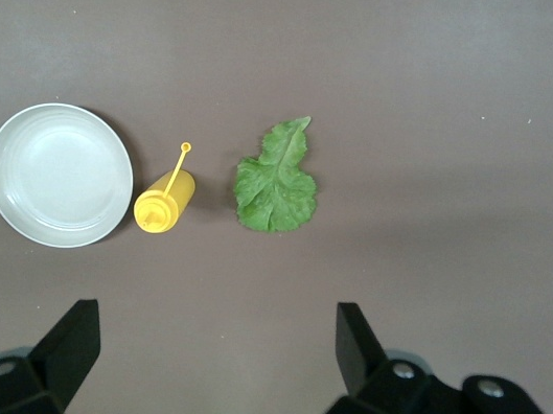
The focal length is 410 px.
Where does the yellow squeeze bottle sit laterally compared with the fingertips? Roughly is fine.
From here, 8 cm left.
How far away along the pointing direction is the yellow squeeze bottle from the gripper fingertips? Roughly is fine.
The yellow squeeze bottle: 25 cm.
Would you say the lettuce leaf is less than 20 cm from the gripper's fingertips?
No.
